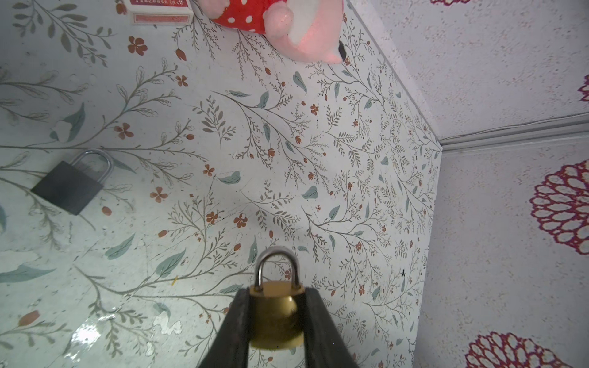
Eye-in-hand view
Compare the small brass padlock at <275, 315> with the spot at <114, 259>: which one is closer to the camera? small brass padlock at <275, 315>
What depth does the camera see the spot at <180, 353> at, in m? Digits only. 0.211
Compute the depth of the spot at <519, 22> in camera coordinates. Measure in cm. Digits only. 37.5
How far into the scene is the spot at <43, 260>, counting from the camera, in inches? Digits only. 6.3
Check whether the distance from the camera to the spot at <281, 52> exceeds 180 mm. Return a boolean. True
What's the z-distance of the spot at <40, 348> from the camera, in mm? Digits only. 157
